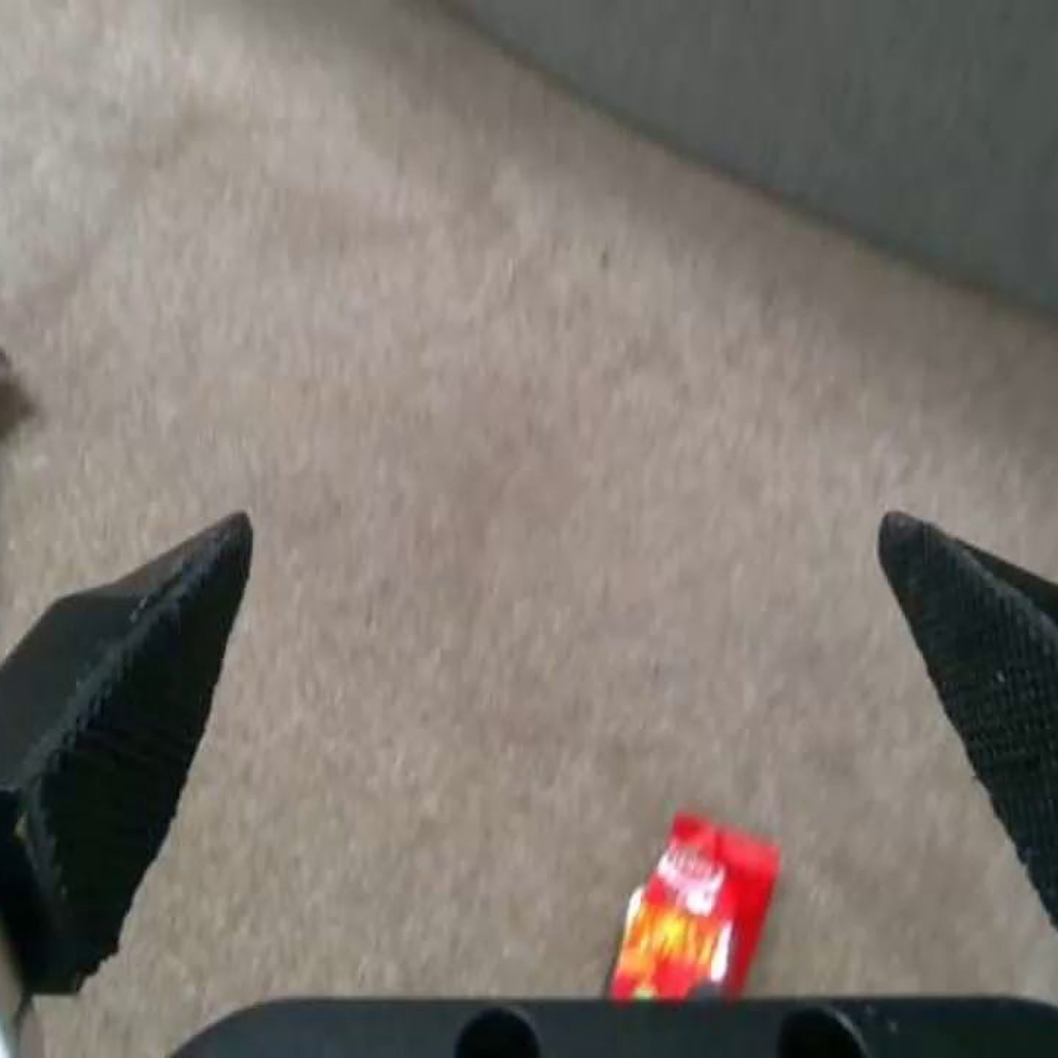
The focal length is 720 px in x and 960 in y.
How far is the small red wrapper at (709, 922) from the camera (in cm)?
22.4
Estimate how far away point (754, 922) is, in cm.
23.0
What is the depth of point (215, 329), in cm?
31.7
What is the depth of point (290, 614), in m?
0.268
